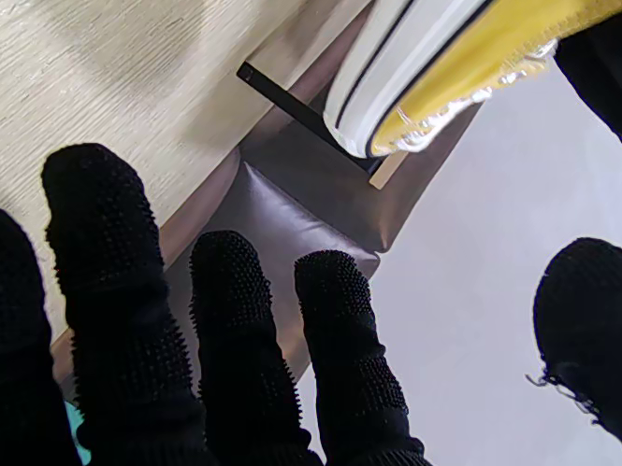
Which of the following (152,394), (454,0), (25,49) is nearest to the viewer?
(152,394)

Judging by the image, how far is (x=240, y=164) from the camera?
613mm

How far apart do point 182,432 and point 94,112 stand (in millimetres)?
273

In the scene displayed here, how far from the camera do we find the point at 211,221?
589 mm

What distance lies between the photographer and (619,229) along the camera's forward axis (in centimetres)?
65.3

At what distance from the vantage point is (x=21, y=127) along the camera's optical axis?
0.246 meters

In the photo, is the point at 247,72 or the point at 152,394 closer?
the point at 152,394

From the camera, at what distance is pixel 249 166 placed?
0.613 m

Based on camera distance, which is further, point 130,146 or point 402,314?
point 402,314

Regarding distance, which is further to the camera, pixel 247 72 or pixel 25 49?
pixel 247 72

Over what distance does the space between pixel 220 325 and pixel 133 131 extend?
11.63 inches

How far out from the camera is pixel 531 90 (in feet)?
2.344

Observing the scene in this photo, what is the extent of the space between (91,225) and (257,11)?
406mm

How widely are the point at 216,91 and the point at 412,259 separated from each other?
0.288m

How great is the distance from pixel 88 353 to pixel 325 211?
53.9 cm

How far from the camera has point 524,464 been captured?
52.6 centimetres

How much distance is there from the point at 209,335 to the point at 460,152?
60.0 centimetres

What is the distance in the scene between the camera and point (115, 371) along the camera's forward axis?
0.073 meters

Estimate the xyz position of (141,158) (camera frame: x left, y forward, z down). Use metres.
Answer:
(0.138, 0.409, -0.061)

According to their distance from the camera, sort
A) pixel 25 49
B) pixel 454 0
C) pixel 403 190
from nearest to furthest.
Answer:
pixel 454 0 → pixel 25 49 → pixel 403 190

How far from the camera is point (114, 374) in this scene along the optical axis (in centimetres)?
7.3

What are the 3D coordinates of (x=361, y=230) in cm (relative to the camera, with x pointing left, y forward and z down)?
(-5.7, 60.7, -0.2)

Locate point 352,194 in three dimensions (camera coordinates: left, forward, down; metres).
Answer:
(-0.047, 0.623, -0.045)
